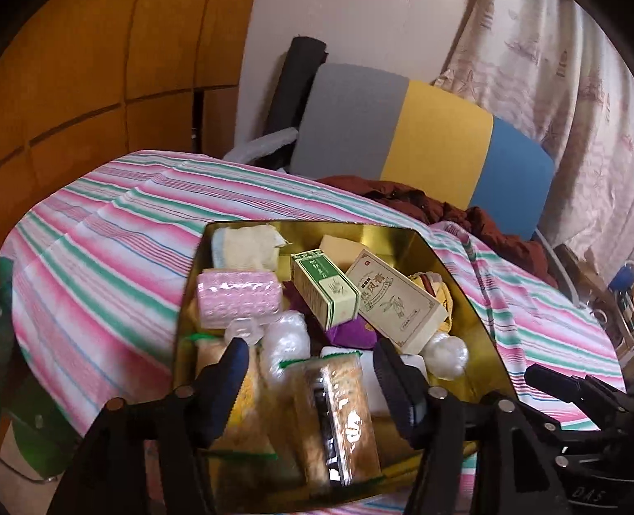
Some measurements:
Q1. I need to know: is the point at (279, 237) over 15 cm from the camera? Return a boolean.
A1. true

Q2. Could you estimate how far the point at (151, 421) is from the camera? Answer in a sentence.
A2. The point at (151, 421) is at a depth of 5.6 cm.

Q3. Measure the straight-line distance from the cream box near (398, 302) to the point at (420, 207). Answer in a sentence.
A3. distance from the cream box near (398, 302) to the point at (420, 207) is roughly 57.2 cm

Q4. Determine the distance from the point at (151, 421) to the cracker packet near (337, 414). Answer in a sentence.
A4. The cracker packet near (337, 414) lies at a distance from the point at (151, 421) of about 11.8 cm.

Q5. How far does the camera sit from the pink roller near (238, 300)? Answer in a sentence.
A5. By my estimate, the pink roller near (238, 300) is 17.8 cm from the camera.

